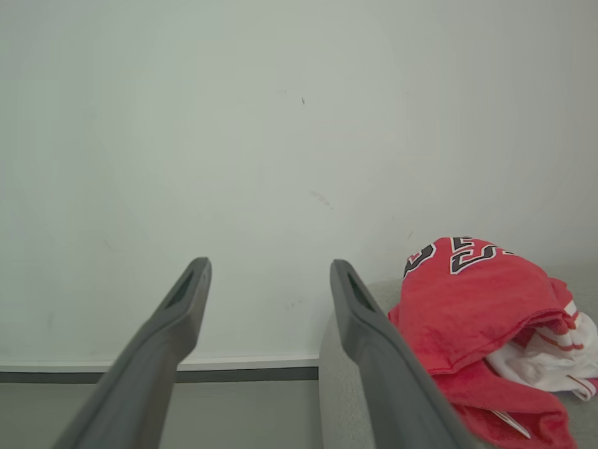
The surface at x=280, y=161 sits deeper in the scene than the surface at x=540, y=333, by thirty-one centimetres.
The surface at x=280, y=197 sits fifty-five centimetres from the camera.
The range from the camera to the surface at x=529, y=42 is forty-seven centimetres.
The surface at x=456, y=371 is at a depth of twenty-two centimetres.
